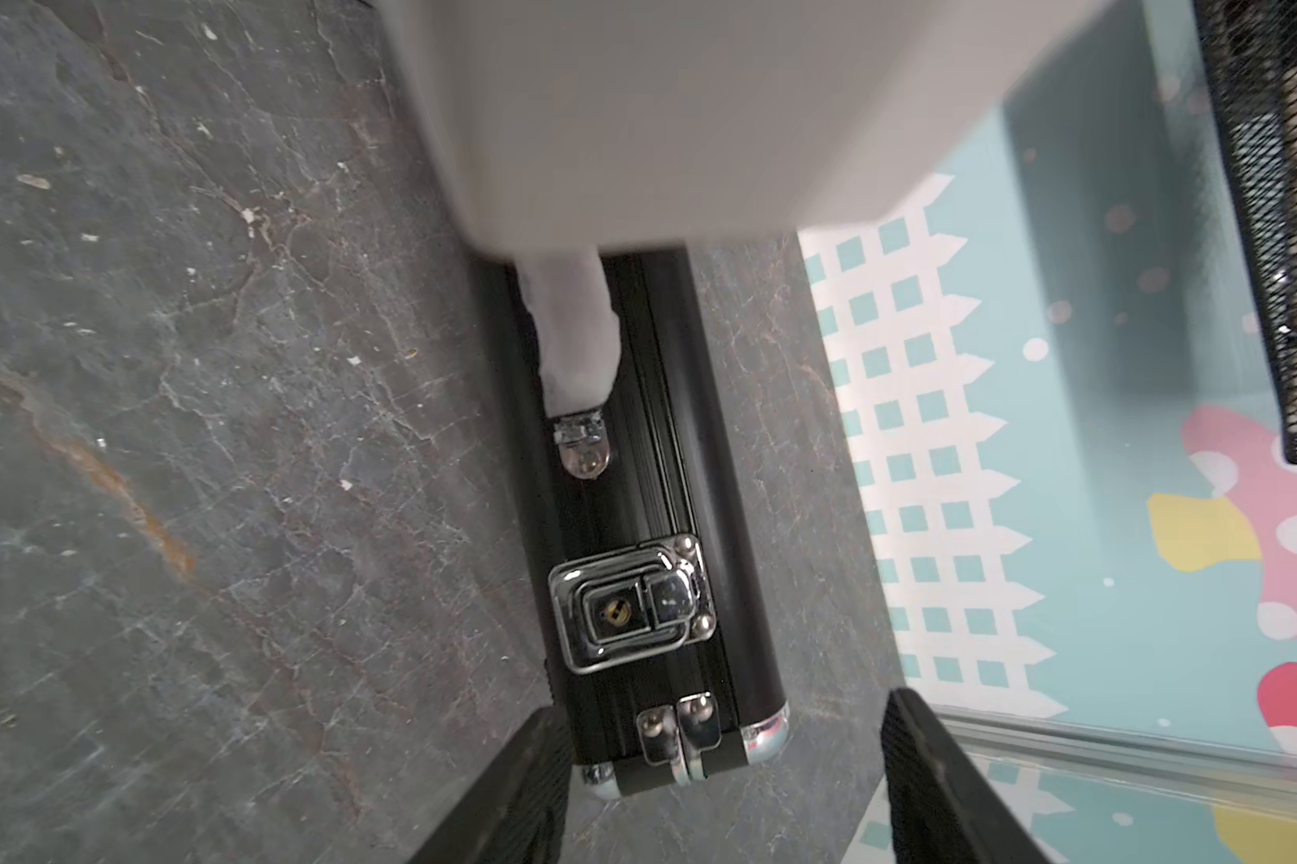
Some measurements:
Operator: Give me the longest visible dimension of the chrome latch located at (631, 601). (in centimeters) Digits only.
Robot: 4.2
Operator: how far is it the black case located at (662, 493) to the chrome latch located at (631, 601)
(in centimeters) Digits only.
Robot: 2.8
